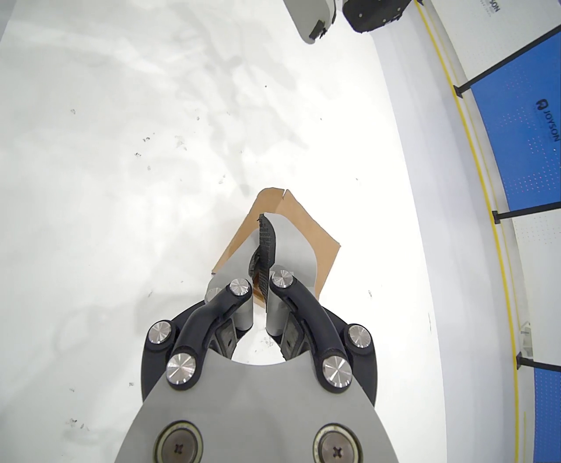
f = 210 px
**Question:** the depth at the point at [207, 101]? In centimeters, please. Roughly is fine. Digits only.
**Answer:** 26

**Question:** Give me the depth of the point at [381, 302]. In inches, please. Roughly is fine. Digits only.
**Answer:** 12

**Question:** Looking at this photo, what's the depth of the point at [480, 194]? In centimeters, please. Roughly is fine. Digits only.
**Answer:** 183

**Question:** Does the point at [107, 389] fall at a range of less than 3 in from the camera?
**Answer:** No

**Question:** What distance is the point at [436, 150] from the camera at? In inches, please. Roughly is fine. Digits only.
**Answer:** 65

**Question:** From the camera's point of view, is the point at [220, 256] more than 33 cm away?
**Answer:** No

